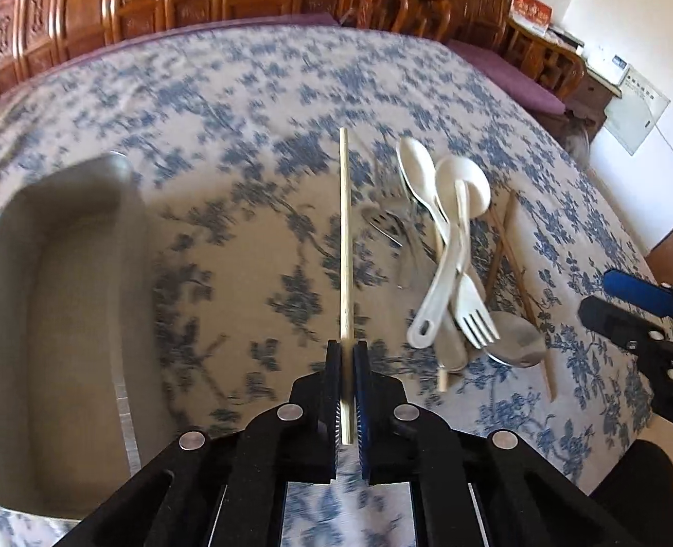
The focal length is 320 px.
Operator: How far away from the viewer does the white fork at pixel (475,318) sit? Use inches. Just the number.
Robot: 6.9
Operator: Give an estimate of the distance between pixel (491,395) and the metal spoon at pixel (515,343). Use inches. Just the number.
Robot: 1.4
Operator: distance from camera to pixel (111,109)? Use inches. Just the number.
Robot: 11.0
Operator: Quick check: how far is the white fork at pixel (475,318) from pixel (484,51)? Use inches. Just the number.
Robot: 57.1
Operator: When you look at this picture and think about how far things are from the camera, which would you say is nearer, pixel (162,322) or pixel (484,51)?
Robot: pixel (162,322)
